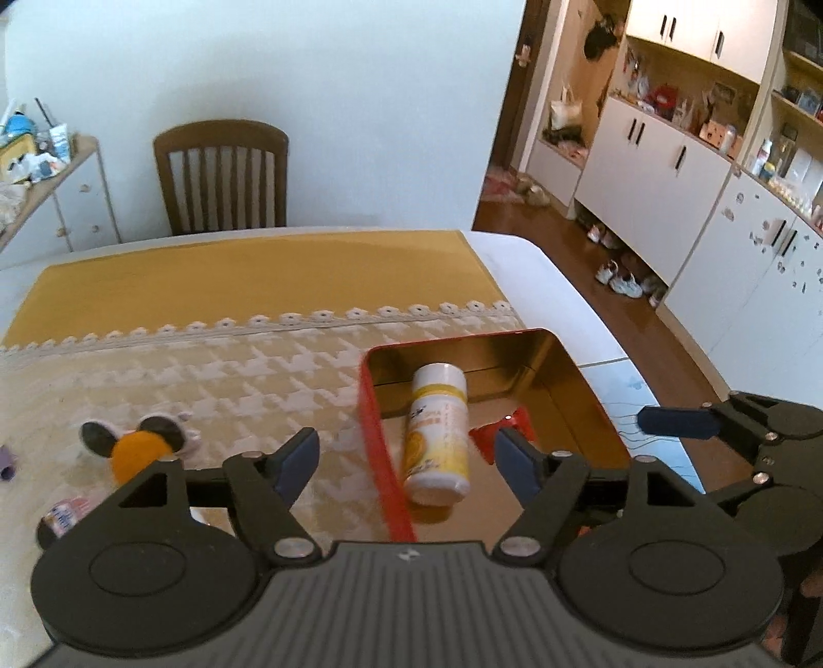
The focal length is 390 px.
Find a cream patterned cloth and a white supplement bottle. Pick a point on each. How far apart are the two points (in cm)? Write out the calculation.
Cream patterned cloth: at (247, 388), depth ≈ 32.4 cm
White supplement bottle: at (435, 458), depth ≈ 24.8 cm
Gap across the image ≈ 16.7 cm
Depth gap = 32.4 - 24.8 = 7.6 cm
Distance = sqrt(gap across the image^2 + depth gap^2) = sqrt(16.7^2 + 7.6^2) = 18.3 cm
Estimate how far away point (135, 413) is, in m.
0.282
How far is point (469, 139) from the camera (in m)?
1.133
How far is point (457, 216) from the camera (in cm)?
134.9
